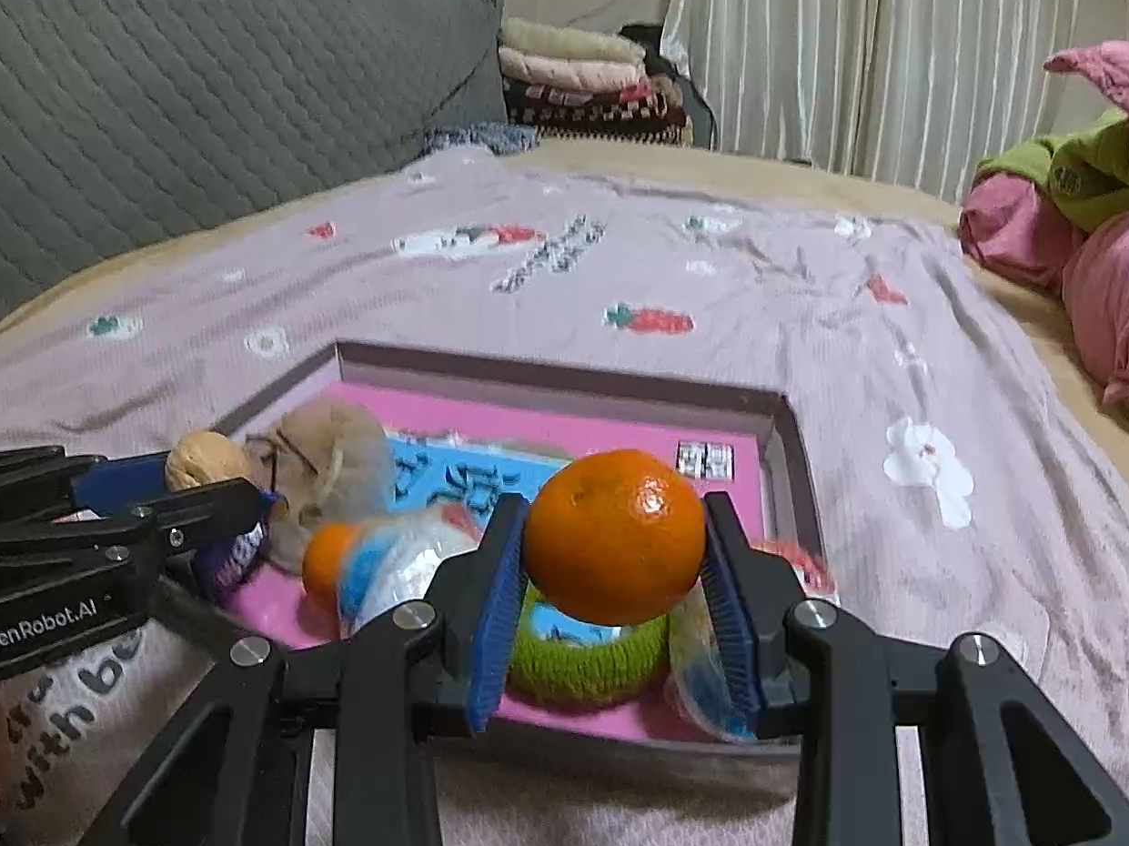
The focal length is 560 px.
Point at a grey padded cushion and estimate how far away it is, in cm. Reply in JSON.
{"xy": [246, 78], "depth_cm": 73.3}
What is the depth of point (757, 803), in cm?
13.4
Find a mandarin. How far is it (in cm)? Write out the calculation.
Location: (614, 526)
Edge pixels: (523, 537), (704, 537)
Apparent size = 704 - 523 = 181 px
Physical size ≈ 3.4 cm
Distance = focal length * physical size / apparent size = 560 * 3.4 / 181 = 10.5 cm
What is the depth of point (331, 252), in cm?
57.0
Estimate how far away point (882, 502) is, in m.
0.270
